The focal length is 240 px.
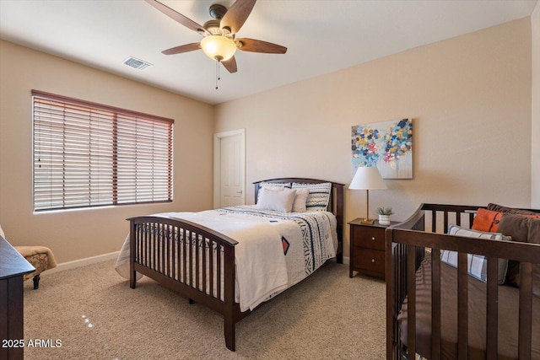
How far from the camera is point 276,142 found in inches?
155

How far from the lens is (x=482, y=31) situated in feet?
7.89

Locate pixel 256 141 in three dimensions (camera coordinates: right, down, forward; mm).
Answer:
(-227, -674, 4195)

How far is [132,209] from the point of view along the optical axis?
11.9ft

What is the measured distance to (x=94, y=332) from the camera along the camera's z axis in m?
1.78

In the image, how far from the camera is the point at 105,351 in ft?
5.21

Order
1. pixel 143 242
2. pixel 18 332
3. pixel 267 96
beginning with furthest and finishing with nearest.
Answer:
pixel 267 96 → pixel 143 242 → pixel 18 332

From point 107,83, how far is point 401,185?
4.09 metres

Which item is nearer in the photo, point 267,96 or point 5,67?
point 5,67

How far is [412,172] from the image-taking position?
9.04 ft

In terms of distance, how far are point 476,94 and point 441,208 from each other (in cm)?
122

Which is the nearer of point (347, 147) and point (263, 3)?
point (263, 3)

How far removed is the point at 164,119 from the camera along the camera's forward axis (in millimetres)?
4027

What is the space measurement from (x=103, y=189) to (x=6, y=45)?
184 centimetres

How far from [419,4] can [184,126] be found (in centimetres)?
365

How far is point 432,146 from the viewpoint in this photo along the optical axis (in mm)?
2658

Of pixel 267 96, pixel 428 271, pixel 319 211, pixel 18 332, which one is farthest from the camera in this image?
pixel 267 96

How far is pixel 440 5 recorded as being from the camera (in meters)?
2.07

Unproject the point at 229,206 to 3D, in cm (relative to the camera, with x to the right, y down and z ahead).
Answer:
(-80, 51, 470)

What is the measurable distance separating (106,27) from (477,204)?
4.06m

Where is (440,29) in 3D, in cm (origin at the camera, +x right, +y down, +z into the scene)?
(170, -150, 240)

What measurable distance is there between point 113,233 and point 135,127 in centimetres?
161

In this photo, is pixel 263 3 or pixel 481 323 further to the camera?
pixel 263 3
